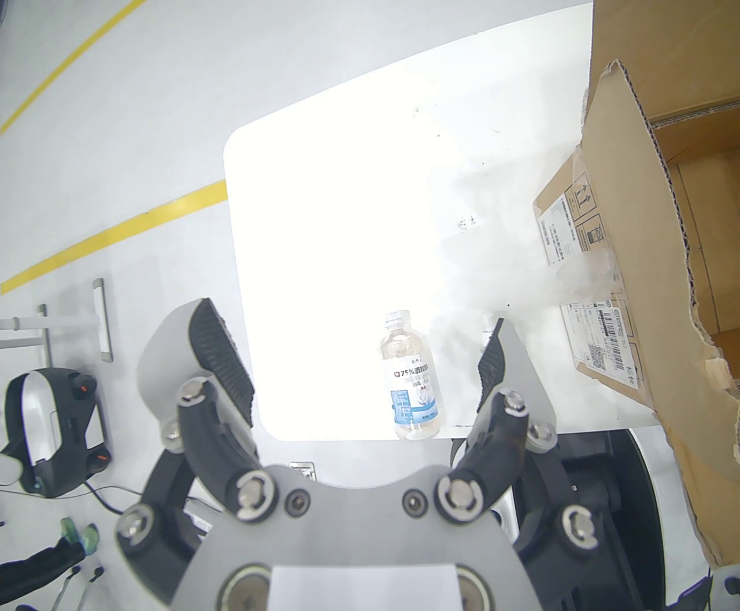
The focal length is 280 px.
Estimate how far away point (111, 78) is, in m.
1.519
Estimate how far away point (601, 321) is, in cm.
26.4
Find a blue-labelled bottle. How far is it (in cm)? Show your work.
Position in the image: (411, 383)
Opposite edges: (394, 310), (424, 439)
Size in the image = sqrt((424 - 394)**2 + (439 - 310)**2) = 132 px
Physical size ~ 18.0 cm
Depth = focal length * physical size / size in the image = 280 * 18.0 / 132 = 38.2 cm
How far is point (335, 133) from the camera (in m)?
0.454
